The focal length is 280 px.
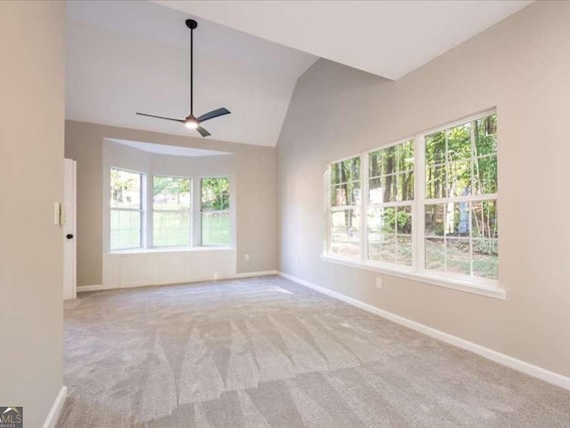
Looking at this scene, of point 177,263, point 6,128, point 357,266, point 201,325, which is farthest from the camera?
point 177,263

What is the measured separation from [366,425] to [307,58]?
195 inches

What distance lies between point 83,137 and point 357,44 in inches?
183

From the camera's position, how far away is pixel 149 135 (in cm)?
537

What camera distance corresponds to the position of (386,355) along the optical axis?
2.58m

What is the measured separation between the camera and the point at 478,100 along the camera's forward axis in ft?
8.60

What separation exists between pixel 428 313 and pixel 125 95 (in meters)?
5.37

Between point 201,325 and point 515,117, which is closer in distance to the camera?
point 515,117

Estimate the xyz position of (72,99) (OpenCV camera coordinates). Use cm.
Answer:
(-338, -181, 445)

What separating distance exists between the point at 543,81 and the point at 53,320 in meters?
3.80

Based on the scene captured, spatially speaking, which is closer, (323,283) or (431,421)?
(431,421)

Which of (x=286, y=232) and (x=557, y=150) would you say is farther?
(x=286, y=232)

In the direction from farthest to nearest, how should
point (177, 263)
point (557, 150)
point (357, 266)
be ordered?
point (177, 263), point (357, 266), point (557, 150)

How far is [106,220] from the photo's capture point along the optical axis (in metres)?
5.00

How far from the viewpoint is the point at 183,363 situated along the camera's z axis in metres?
2.40

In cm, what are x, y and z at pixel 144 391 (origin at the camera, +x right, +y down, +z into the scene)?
(-99, 125, 199)

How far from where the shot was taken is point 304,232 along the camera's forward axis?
535 centimetres

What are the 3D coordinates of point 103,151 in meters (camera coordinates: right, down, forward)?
(-3.22, -1.10, 4.97)

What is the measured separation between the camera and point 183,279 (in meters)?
5.63

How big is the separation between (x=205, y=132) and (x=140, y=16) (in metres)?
1.59

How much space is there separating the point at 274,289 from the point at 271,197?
2194mm

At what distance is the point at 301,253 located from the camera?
546 cm

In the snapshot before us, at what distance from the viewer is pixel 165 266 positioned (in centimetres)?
550
